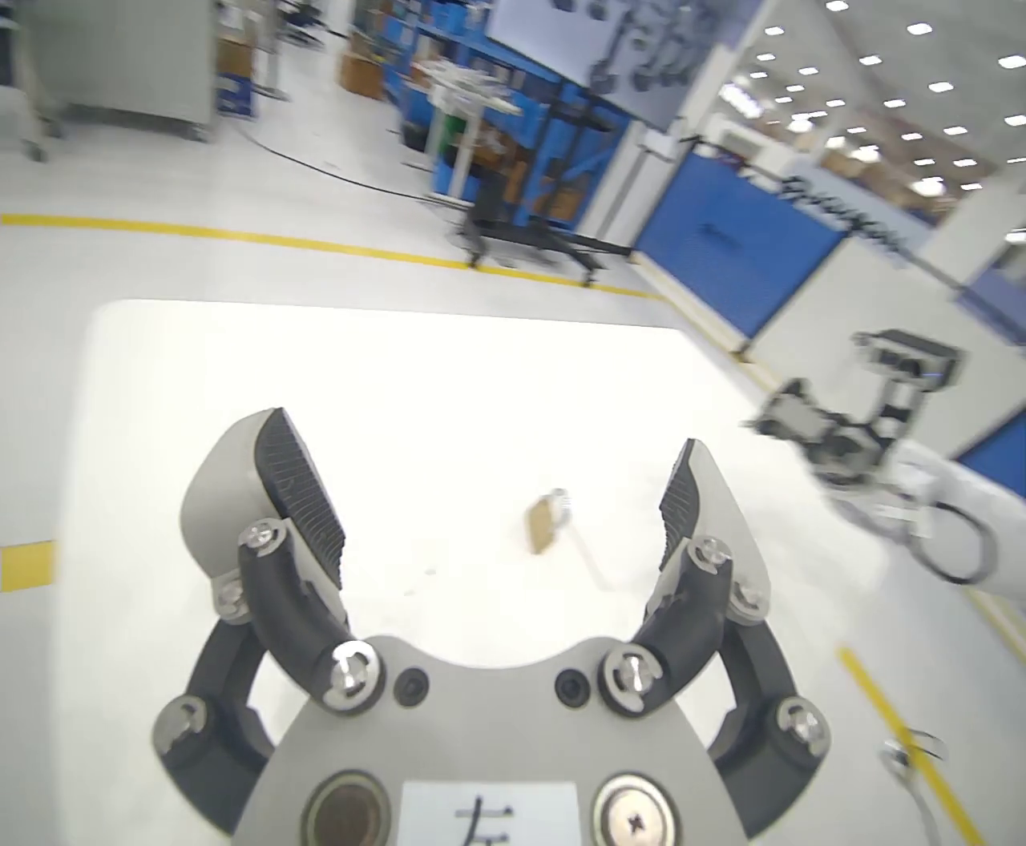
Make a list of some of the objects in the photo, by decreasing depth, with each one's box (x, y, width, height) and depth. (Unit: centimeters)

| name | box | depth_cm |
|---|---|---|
| cardboard box | [339, 50, 44, 49] | 446.6 |
| blue box | [383, 16, 22, 28] | 445.1 |
| blue box | [431, 3, 19, 29] | 362.7 |
| cardboard box | [859, 163, 44, 36] | 352.8 |
| blue box | [447, 4, 20, 31] | 333.8 |
| cardboard box | [533, 179, 51, 41] | 306.2 |
| cardboard box | [503, 159, 24, 44] | 290.6 |
| blue box | [216, 73, 40, 44] | 266.4 |
| black monitor stand | [460, 91, 169, 196] | 266.2 |
| white small table | [414, 59, 108, 141] | 257.5 |
| cardboard box | [216, 37, 38, 42] | 249.8 |
| large display screen | [487, 0, 249, 131] | 202.0 |
| white small table | [53, 302, 725, 544] | 38.8 |
| brown cardboard tag | [526, 497, 29, 57] | 34.5 |

